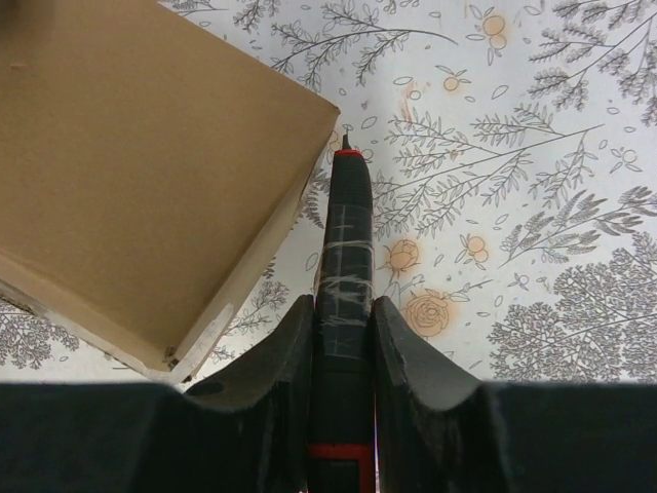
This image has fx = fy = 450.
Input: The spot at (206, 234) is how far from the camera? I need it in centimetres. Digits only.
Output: 16.4
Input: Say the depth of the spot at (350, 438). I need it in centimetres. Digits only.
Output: 10.7
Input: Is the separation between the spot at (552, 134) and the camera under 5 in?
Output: Nope.
